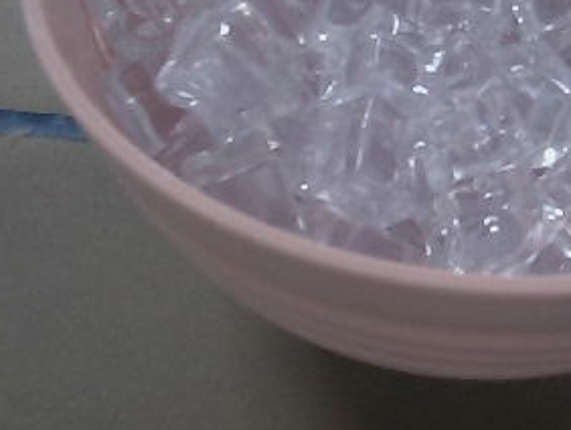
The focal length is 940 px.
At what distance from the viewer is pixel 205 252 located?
0.177 metres

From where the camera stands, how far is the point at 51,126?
0.302 metres

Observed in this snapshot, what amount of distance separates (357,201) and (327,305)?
4.1cm

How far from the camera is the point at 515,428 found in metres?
0.230

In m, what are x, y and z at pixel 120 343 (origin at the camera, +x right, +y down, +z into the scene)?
(-0.043, 0.034, 0.253)

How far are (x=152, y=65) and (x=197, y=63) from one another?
0.014 m

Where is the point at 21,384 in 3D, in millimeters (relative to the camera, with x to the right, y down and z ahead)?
(-67, 43, 248)

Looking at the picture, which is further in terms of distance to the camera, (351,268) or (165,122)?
(165,122)

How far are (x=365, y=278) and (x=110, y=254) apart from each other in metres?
0.136

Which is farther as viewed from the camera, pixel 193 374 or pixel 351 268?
pixel 193 374

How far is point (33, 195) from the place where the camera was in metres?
0.286

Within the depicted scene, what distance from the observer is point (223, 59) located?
21.9 cm

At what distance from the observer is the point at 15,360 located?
25.2cm

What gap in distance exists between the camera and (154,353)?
0.250m

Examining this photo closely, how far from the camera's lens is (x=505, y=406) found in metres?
0.234

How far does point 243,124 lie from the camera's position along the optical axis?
0.212 m

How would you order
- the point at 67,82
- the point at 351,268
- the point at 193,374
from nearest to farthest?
the point at 351,268, the point at 67,82, the point at 193,374

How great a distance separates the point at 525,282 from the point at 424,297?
0.016 meters

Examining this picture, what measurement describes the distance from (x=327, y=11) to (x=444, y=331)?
108 millimetres

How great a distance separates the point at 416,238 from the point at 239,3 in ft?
0.244

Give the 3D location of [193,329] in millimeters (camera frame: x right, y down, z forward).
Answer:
(-24, 30, 254)

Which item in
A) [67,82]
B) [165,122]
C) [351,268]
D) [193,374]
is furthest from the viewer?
[193,374]

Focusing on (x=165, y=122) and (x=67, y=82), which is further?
(x=165, y=122)
